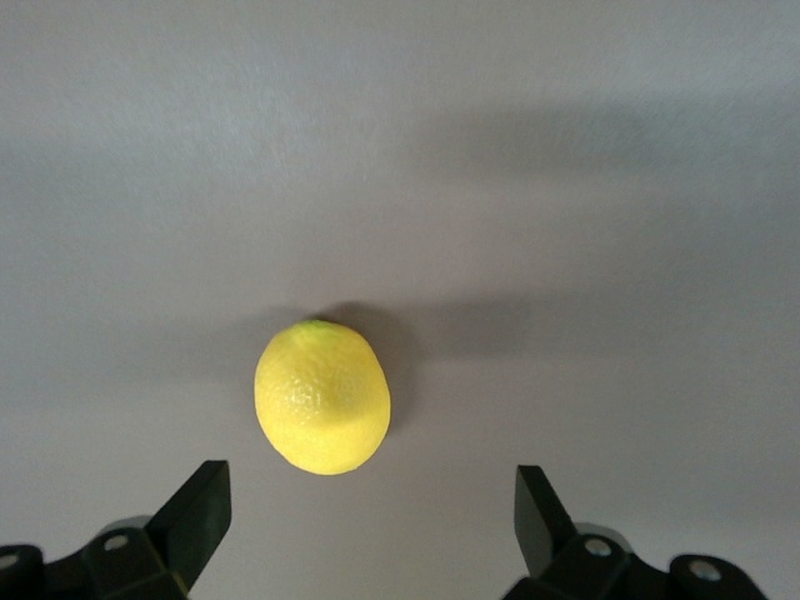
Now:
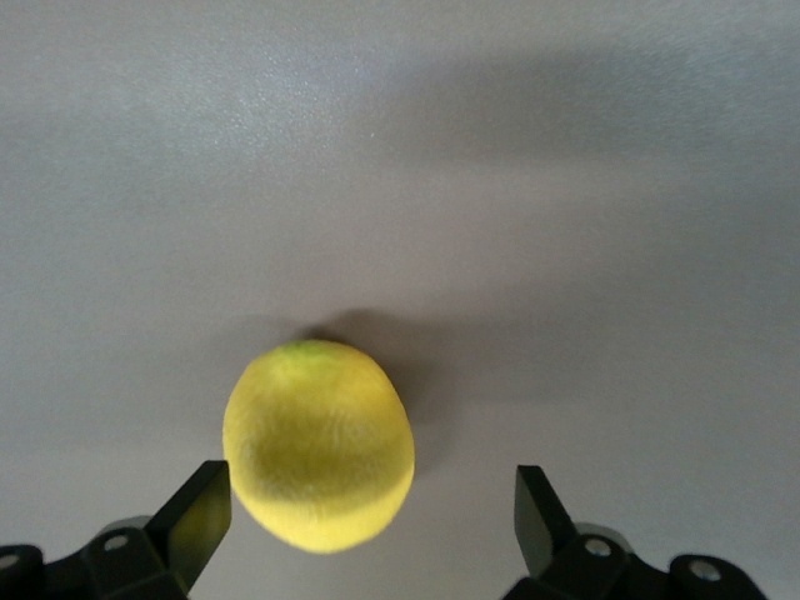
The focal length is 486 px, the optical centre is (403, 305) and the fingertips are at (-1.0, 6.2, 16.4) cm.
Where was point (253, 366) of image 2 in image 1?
[277, 336]
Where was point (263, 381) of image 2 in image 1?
[286, 346]
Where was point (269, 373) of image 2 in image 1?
[290, 340]
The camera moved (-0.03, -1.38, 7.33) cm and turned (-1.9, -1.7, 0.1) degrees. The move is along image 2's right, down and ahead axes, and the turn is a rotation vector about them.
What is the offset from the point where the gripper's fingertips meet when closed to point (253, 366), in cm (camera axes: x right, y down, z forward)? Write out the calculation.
In image 1: (277, 336)
Lens distortion: small
Corrected for the turn = (277, 336) rotated by (1.9, 1.7, -0.1) degrees = (293, 320)
Disparity in y = 320 - 366 = -46 px
Pixels from centre = 320 - 305 = 15 px
Depth = (focal length * move down - pixels from centre * move ahead) / disparity = (486 * (-1.38) - 15 * 7.33) / (-46) = (-670.68 - 109.95) / (-46) = -780.63 / (-46) = 17.0 cm
Right of the camera = (x - centre x) * depth / focal length = (253 - 403) * 17.0 / 486 = -5.2 cm
Down from the camera = (y - centre y) * depth / focal length = (366 - 305) * 17.0 / 486 = 2.1 cm
Offset = (right, down, depth) - fingertips = (-5.2, 2.1, 17.0) - (-1.0, 6.2, 16.4) = (-4.2, -4.1, 0.6) cm
If I closed now, would that point be between the fingertips? no
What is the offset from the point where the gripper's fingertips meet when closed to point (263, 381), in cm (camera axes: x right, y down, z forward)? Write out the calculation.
In image 1: (286, 346)
Lens distortion: small
Corrected for the turn = (286, 346) rotated by (1.9, 1.7, -0.1) degrees = (301, 330)
Disparity in y = 330 - 381 = -51 px
Pixels from centre = 330 - 305 = 25 px
Depth = (focal length * move down - pixels from centre * move ahead) / disparity = (486 * (-1.38) - 25 * 7.33) / (-51) = (-670.68 - 183.25) / (-51) = -853.93 / (-51) = 16.7 cm
Right of the camera = (x - centre x) * depth / focal length = (263 - 403) * 16.7 / 486 = -4.8 cm
Down from the camera = (y - centre y) * depth / focal length = (381 - 305) * 16.7 / 486 = 2.6 cm
Offset = (right, down, depth) - fingertips = (-4.8, 2.6, 16.7) - (-1.0, 6.2, 16.4) = (-3.8, -3.6, 0.3) cm
If I closed now, would that point be between the fingertips? no
